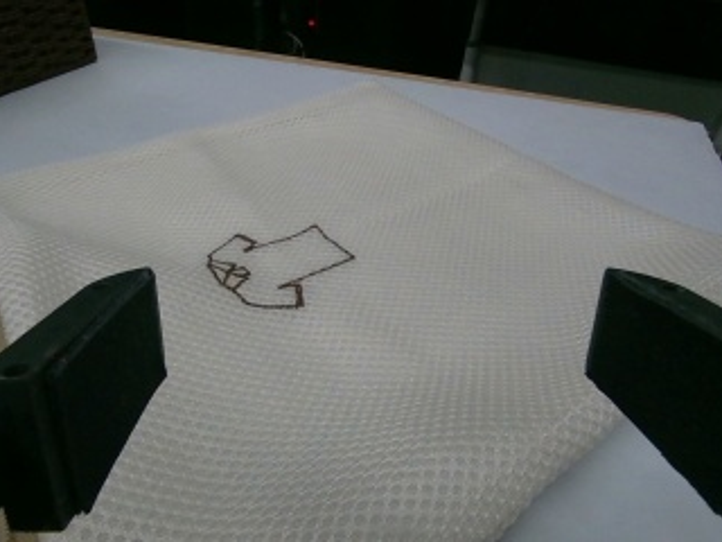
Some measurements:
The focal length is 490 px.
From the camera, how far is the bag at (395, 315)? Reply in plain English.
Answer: The bag at (395, 315) is at a depth of 0.212 m.
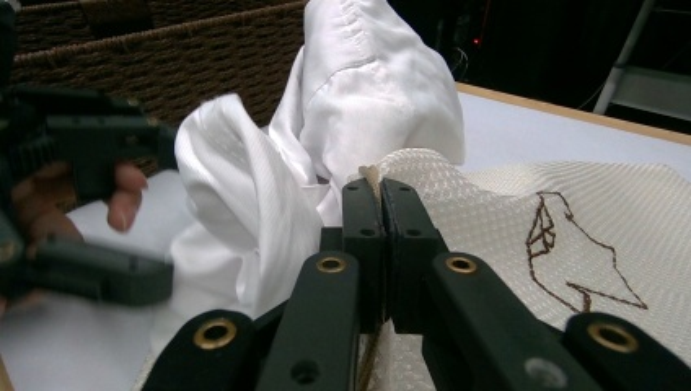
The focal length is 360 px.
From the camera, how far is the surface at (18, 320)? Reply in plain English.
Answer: The surface at (18, 320) is at a depth of 0.216 m.
